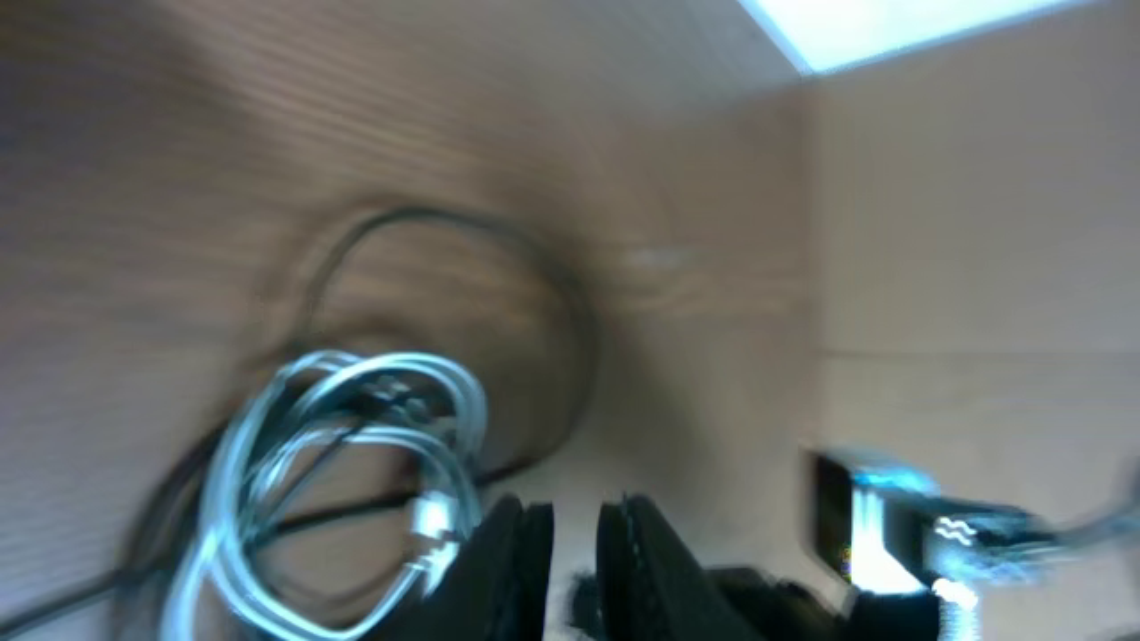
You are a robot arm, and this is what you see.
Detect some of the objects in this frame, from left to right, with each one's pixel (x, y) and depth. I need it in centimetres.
black cable: [162, 533]; 18.0 cm
white coiled cable: [236, 486]; 19.9 cm

